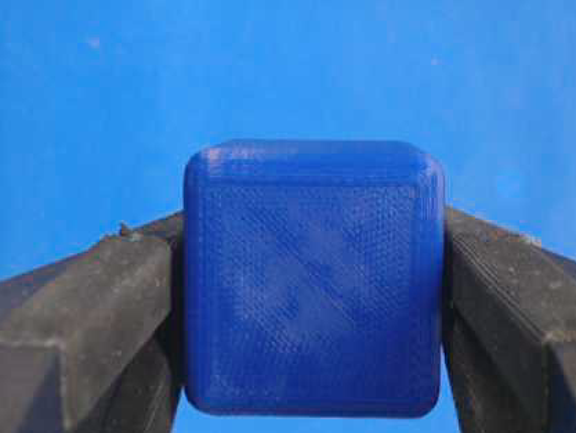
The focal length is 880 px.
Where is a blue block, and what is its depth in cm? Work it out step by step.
Position in the image: (314, 277)
Edges: (310, 415), (315, 141)
Size in the image = √((315 - 310)² + (415 - 141)²) = 274 px
Real size ≈ 4.1 cm
Distance from the camera = focal length × real size / size in the image = 880 × 4.1 / 274 = 13.2 cm
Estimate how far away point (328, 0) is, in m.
0.358
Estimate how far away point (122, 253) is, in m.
0.129
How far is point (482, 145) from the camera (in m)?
0.360
